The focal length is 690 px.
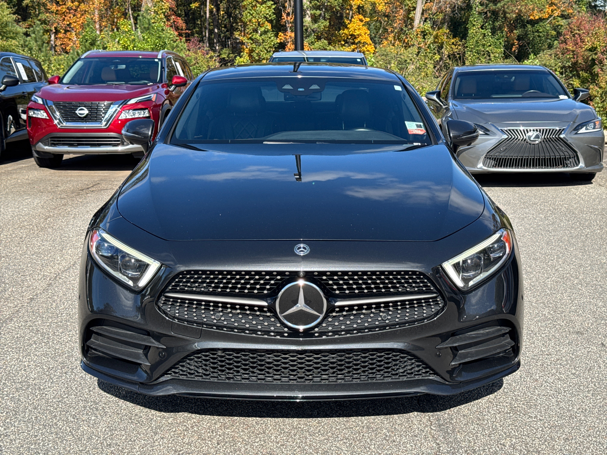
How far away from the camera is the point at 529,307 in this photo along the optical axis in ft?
14.9

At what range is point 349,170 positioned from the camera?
3604 mm

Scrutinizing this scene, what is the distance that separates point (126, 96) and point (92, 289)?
7.98 m

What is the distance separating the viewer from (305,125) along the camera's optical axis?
14.3 feet

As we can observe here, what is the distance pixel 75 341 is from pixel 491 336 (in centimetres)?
237

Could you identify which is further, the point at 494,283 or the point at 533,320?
the point at 533,320

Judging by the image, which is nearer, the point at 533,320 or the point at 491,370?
the point at 491,370

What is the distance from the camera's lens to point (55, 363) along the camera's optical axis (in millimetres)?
3648

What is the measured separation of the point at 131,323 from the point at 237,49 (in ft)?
224

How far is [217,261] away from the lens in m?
2.70

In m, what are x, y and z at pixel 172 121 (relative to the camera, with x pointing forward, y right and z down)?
(4.42, -0.84, -0.69)

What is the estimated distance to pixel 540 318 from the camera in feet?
14.2

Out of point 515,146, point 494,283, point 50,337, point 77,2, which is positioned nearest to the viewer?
point 494,283

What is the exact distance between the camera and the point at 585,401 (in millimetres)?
3250

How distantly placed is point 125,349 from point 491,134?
6.85 m

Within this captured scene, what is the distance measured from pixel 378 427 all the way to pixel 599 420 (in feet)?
3.28

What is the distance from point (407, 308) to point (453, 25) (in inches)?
2098

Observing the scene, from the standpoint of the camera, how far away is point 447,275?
2.73m

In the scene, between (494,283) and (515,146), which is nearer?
(494,283)

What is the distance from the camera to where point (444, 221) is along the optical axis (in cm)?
297

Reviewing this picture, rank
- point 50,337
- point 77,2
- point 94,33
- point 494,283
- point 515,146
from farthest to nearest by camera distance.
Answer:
point 77,2 > point 94,33 > point 515,146 > point 50,337 > point 494,283

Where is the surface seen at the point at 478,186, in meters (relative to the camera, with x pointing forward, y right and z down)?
(3.52, 0.90, -0.21)

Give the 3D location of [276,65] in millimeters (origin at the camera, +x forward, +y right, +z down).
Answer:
(5293, -209, -1255)
